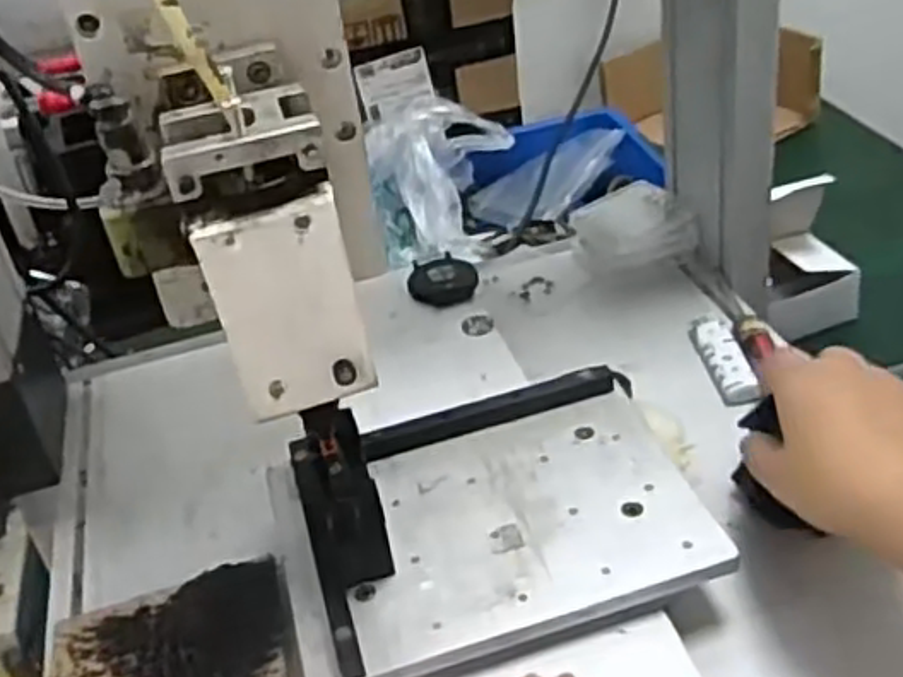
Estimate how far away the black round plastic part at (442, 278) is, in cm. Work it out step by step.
Endpoints: (406, 281), (480, 281)
Physical size: about 5.2 cm
Size in the image = 480 - 406 = 74 px
Focal length: about 1000 px
Depth = focal length * physical size / size in the image = 1000 * 5.2 / 74 = 70.3 cm
